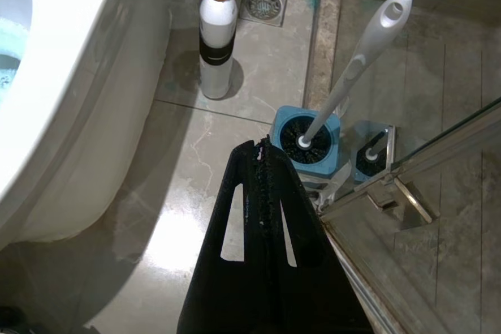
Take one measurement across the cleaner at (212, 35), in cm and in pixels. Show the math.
Real size ≈ 5.4 cm
Edge pixels: (200, 35), (234, 35)
Size in pixels = 234 − 200 = 34 px
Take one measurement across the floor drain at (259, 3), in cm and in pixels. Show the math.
Real size ≈ 9.5 cm
Edge pixels: (243, 0), (284, 8)
Size in pixels = √((284 − 243)² + (8 − 0)²) = 42 px
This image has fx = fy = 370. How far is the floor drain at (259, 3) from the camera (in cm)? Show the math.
Distance = focal length × real size ÷ size in pixels = 370 × 9.5 ÷ 42 = 83.7 cm
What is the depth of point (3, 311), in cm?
60.2
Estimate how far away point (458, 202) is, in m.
0.32
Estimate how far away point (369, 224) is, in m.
0.48
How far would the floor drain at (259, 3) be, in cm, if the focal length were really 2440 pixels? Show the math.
Distance = focal length × real size ÷ size in pixels = 2440 × 9.5 ÷ 42 = 551.9 cm
